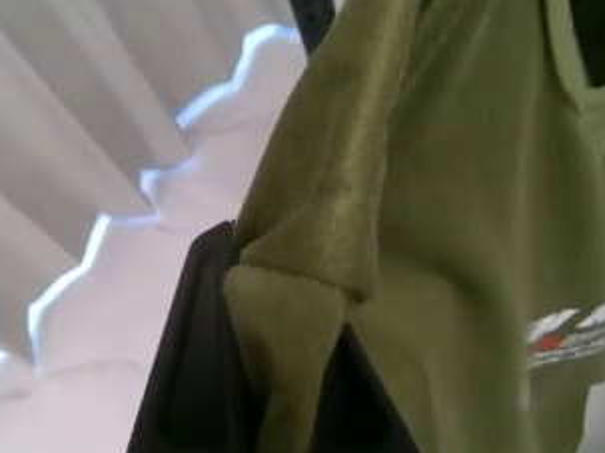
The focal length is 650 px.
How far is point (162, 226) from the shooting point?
1.419m

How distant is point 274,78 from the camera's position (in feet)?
5.132

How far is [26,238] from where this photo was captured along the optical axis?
126.1 centimetres

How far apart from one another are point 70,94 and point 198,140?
1.281ft

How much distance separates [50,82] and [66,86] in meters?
0.044

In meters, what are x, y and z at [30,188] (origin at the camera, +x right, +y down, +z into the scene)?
(-0.540, -0.078, 1.232)

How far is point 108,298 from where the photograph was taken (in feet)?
4.438

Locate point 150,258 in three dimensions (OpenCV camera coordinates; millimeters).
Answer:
(-330, 69, 1380)

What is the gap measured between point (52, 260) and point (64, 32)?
1.584 feet

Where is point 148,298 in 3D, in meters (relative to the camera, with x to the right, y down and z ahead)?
(-0.323, 0.151, 1.329)

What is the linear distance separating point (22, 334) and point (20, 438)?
219 millimetres

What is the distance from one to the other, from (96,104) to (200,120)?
34.1 centimetres

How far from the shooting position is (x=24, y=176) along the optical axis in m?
1.210

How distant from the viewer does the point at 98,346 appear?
51.04 inches

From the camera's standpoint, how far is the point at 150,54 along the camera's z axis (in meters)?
1.361

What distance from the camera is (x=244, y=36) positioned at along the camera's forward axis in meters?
1.587

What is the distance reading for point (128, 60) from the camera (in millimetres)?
1238

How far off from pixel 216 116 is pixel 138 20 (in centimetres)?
32.2
